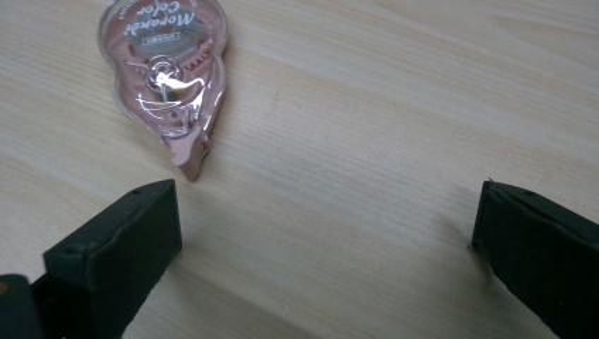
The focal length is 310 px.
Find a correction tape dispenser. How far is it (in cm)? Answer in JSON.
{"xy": [161, 37], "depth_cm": 11.6}
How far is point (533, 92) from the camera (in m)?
0.126
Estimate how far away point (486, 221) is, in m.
0.079
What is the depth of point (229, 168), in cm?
11.1
